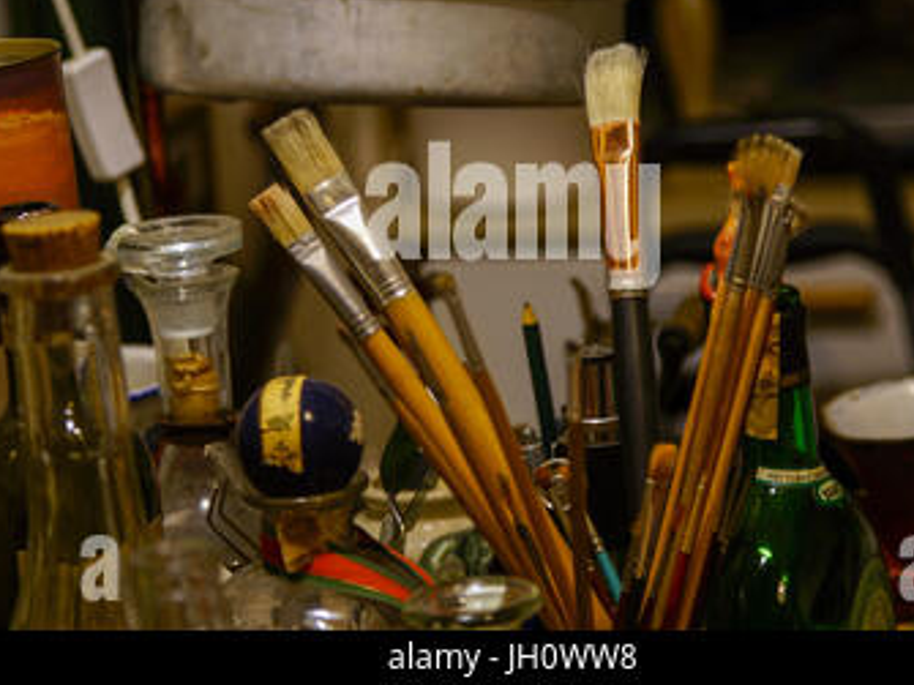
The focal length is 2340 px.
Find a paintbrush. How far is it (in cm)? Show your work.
Location: (416, 334)
Edges: (285, 121), (601, 623)
Size in pixels = √((601 - 285)² + (623 - 121)²) = 593 px
Physical size ≈ 24.0 cm
Distance = focal length × physical size / size in pixels = 2340 × 24.0 / 593 = 94.7 cm
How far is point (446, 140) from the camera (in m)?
1.391
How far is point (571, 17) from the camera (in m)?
1.212
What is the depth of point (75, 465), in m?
0.915
